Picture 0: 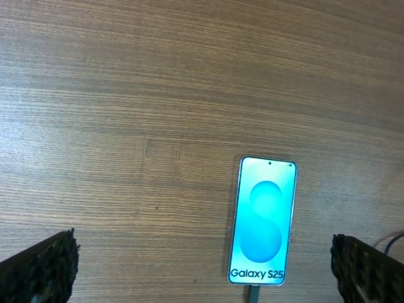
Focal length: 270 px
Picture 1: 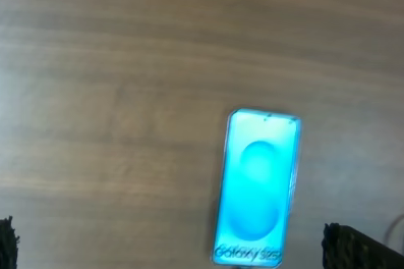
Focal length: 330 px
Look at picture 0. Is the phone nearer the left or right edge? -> right
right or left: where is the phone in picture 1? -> right
